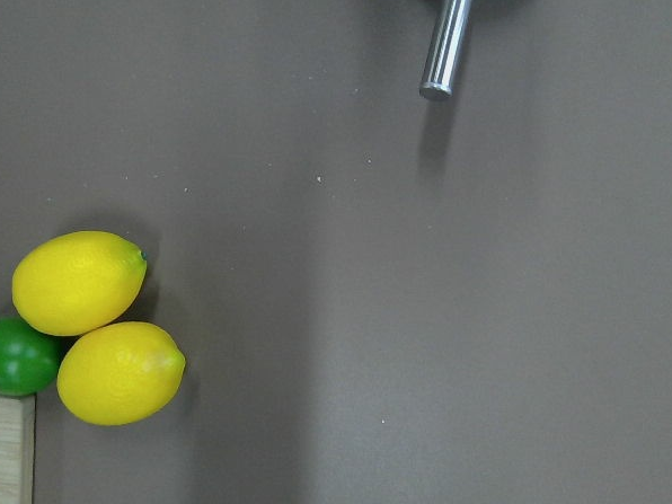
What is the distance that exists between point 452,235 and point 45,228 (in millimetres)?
300

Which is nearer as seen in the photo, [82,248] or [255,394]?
[82,248]

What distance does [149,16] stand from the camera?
37.6cm

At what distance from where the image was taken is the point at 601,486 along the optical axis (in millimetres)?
354

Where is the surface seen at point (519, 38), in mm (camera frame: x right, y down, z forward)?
(122, -143, 349)

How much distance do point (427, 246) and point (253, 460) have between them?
199mm

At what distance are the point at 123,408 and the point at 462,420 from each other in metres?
0.225

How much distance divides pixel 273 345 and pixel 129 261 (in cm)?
11.5

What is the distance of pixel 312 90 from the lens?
1.199ft

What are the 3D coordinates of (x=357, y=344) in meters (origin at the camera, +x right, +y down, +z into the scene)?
(0.015, 0.065, 0.368)

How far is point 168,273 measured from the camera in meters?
0.380

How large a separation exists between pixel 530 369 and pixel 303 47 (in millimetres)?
271

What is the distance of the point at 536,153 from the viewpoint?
13.81 inches

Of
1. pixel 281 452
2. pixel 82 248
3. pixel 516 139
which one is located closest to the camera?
pixel 82 248

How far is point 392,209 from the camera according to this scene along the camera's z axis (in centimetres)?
36.2

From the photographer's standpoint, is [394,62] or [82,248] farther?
[394,62]

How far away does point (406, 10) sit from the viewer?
357 mm

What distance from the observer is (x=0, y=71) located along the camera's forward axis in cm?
39.0

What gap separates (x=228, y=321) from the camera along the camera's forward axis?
377mm

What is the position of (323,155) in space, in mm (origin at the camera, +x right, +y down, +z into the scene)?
(-9, -68, 366)

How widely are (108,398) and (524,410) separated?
0.273 m

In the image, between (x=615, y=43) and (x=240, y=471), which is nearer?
(x=615, y=43)

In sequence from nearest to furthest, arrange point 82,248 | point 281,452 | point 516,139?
1. point 82,248
2. point 516,139
3. point 281,452
